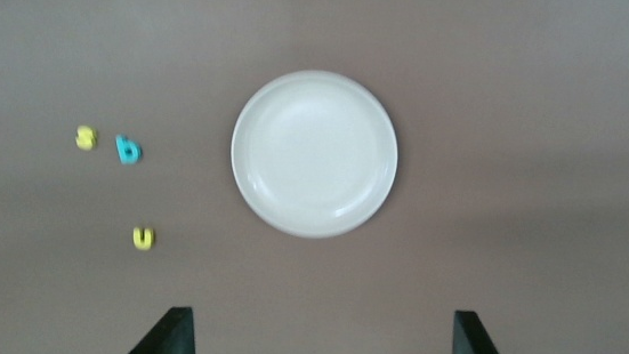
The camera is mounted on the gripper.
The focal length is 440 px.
Width of the beige plate greater than 4 inches? Answer yes or no.
Yes.
depth of the beige plate
(in inches) Tell me briefly.
Around 21.5 inches.
